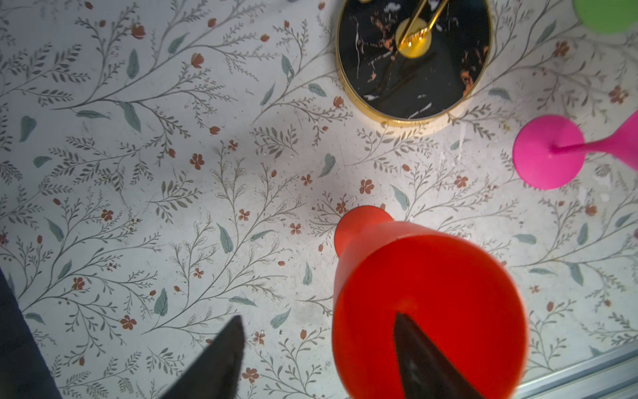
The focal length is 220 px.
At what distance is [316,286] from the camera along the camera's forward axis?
0.264 metres

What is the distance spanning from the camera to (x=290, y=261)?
0.263 m

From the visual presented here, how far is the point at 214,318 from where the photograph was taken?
27.2 cm

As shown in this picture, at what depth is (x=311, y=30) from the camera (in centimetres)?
24.5

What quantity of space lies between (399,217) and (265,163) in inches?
6.47

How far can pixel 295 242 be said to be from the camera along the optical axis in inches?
10.30

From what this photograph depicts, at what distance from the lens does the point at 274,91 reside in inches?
9.89

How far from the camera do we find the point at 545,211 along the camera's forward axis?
248mm

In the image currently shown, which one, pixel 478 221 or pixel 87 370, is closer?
pixel 478 221

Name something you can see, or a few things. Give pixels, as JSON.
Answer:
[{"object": "red bowl", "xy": [431, 294]}]

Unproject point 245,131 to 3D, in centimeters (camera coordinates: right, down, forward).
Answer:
(-8.5, -7.3, 25.6)

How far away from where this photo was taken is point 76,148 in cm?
26.5

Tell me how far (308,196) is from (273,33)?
0.173 m

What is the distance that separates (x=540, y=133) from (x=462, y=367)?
25.1cm

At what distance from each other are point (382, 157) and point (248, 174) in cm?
15.4

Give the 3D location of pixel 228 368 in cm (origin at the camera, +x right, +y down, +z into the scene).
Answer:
(-3.1, 5.4, 7.7)

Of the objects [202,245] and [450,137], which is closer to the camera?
[450,137]
